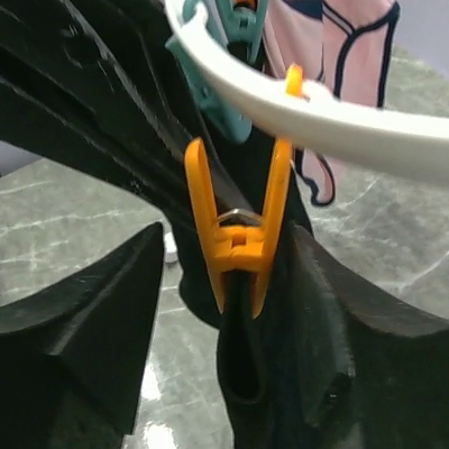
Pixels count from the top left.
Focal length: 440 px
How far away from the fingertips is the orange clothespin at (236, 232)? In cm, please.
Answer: 2.2
